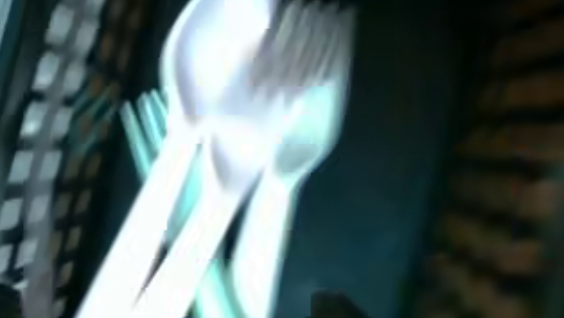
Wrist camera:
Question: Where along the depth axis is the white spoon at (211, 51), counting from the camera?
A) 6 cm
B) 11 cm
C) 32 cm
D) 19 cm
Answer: D

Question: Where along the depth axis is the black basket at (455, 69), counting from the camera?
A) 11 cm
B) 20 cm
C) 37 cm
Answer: B

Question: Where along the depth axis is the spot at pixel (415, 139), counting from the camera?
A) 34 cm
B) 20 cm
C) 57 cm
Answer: B

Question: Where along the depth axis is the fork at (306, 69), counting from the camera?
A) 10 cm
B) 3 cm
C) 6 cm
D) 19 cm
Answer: D

